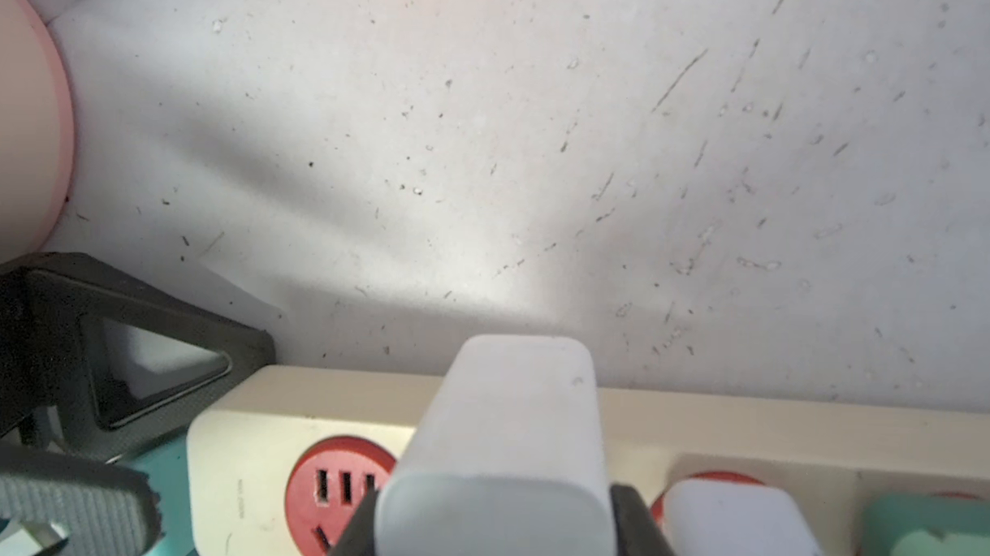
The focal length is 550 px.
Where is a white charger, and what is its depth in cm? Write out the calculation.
Location: (495, 532)
Edge pixels: (375, 521), (613, 521)
Span in the image = 613 − 375 = 238 px
True span ≈ 3.1 cm
Distance = focal length × true span / span in the image = 550 × 3.1 / 238 = 7.2 cm
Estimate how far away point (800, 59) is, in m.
0.138
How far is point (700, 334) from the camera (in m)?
0.150
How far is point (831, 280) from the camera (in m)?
0.141
